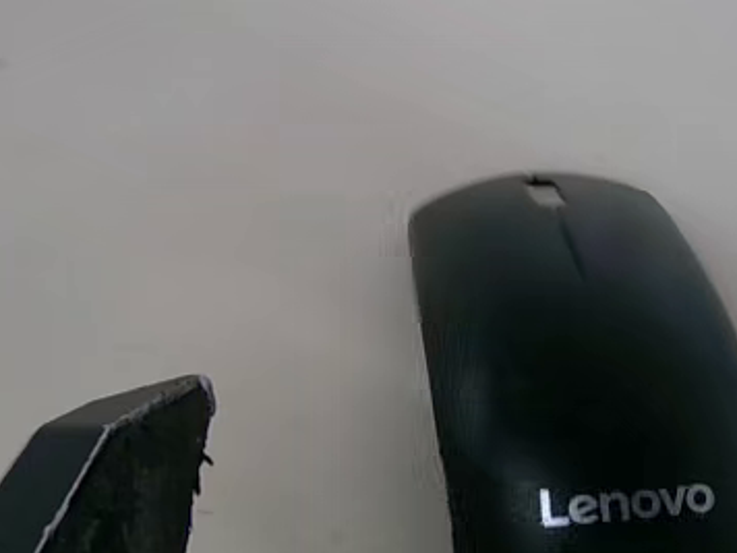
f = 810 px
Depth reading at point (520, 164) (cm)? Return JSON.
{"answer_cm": 19.1}
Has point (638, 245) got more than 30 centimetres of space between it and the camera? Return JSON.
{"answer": false}
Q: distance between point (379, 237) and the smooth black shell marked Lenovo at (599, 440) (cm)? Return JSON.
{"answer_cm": 7.5}
